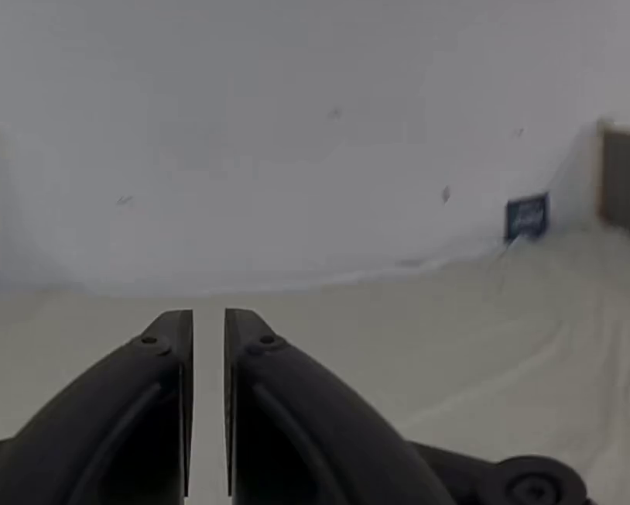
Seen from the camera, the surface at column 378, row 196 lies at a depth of 134.1 cm.
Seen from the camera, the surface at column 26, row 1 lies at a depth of 99.1 cm.
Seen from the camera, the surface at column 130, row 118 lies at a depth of 116.5 cm.
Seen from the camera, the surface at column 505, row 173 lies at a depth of 138.4 cm.
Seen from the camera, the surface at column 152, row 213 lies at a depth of 126.5 cm.
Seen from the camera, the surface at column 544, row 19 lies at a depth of 124.2 cm.
